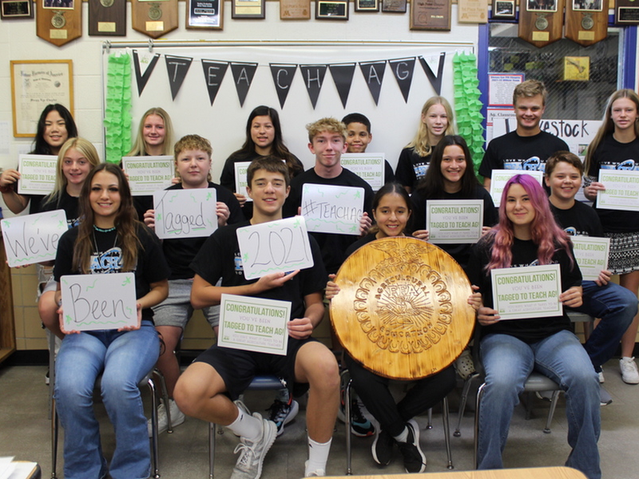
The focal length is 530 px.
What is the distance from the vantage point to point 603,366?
11.2ft

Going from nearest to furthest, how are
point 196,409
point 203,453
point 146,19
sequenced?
point 196,409 < point 203,453 < point 146,19

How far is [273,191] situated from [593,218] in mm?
1627

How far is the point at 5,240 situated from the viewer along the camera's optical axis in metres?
2.47

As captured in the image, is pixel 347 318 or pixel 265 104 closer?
pixel 347 318

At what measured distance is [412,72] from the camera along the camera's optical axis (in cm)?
334

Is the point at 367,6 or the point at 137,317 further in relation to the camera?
the point at 367,6

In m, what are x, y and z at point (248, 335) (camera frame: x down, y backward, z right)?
(0.38, -2.11, -0.28)

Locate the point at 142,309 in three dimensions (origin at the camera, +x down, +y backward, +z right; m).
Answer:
(0.30, -2.28, -0.75)

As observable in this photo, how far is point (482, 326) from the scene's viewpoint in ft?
7.59

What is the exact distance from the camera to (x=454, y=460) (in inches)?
92.1

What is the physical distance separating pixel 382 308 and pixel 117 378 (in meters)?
1.05

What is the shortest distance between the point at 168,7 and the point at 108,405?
94.7 inches

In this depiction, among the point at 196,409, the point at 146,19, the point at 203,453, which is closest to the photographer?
the point at 196,409

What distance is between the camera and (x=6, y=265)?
3.41 meters

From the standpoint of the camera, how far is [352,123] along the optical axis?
324 cm

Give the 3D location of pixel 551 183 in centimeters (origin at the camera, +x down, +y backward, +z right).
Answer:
(-28, -263, 116)

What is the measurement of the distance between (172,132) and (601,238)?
8.25 feet

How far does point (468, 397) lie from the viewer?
2997 mm

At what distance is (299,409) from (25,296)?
78.6 inches

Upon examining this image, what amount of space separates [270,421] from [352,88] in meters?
2.08

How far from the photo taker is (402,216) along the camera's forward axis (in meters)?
2.41

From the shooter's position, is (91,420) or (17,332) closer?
(91,420)
